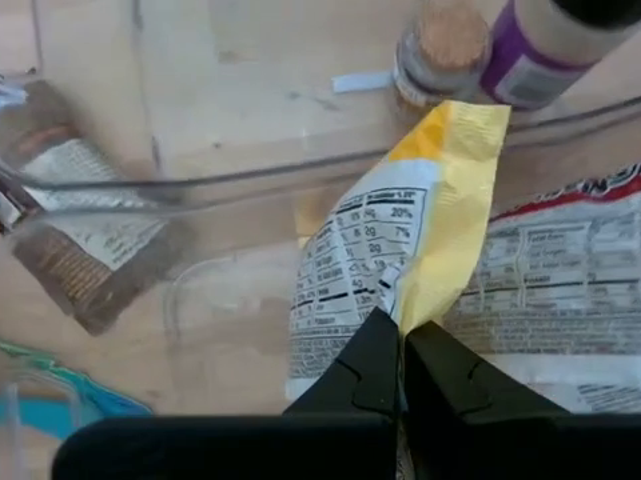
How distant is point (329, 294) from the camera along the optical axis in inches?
4.37

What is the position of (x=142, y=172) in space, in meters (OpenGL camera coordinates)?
(-0.096, 0.036, -0.240)

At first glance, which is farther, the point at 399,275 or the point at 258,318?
the point at 258,318

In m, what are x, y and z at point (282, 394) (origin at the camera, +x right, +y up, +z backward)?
(-0.020, -0.081, -0.227)

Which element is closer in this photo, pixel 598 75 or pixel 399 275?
pixel 399 275

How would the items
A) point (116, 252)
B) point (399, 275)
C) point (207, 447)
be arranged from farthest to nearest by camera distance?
1. point (116, 252)
2. point (399, 275)
3. point (207, 447)

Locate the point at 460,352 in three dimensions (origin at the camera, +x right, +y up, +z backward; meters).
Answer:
(0.025, -0.020, -0.076)

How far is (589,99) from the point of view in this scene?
231 mm

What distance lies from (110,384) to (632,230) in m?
0.243

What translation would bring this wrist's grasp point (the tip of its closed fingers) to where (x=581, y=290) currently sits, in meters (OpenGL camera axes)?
(0.062, 0.005, -0.017)

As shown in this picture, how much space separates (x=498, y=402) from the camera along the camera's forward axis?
0.058m

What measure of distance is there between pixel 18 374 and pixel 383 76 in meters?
0.249

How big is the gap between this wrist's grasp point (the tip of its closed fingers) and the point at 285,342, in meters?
0.130

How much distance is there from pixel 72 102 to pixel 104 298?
110 millimetres

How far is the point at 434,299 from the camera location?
0.088 meters

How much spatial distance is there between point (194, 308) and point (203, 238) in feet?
0.124

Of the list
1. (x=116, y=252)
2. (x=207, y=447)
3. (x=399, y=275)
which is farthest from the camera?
(x=116, y=252)

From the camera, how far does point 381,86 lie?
0.237 m

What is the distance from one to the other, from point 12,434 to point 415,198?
0.251m

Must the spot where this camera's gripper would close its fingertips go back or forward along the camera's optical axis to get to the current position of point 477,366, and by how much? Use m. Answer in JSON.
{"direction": "back", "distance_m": 0.038}

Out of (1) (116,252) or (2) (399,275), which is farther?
(1) (116,252)

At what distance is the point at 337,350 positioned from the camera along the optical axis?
0.105 meters

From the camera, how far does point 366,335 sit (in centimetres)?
8.6

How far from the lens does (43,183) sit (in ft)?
0.713

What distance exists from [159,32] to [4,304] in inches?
6.58

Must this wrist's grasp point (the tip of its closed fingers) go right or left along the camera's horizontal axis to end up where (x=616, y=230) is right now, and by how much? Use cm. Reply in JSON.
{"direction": "right", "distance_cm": 7.1}

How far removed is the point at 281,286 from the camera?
0.232 meters
